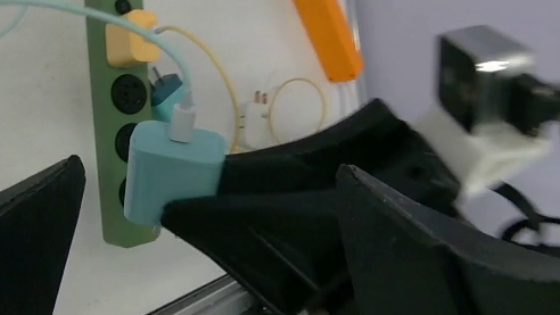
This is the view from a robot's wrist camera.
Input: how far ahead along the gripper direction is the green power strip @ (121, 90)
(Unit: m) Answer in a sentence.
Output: Only counting the approach direction, the green power strip @ (121, 90) is forward of the fingertip plane by 0.191 m.
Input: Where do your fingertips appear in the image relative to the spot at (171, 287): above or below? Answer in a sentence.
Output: In the image, the fingertips are above the spot at (171, 287).
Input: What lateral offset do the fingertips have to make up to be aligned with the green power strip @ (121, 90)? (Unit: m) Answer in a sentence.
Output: For the fingers to line up with the green power strip @ (121, 90), the hand should shift 0.091 m to the left.
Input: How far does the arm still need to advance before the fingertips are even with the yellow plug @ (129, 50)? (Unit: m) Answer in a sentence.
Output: The forward offset of the yellow plug @ (129, 50) from the gripper's fingertips along the tool axis is 0.192 m.
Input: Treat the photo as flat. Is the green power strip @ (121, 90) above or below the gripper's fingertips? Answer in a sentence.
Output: In the photo, the green power strip @ (121, 90) is above the gripper's fingertips.
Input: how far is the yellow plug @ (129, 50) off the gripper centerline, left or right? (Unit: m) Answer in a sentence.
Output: The TCP must translate sideways to align with the yellow plug @ (129, 50), by 0.077 m to the left.
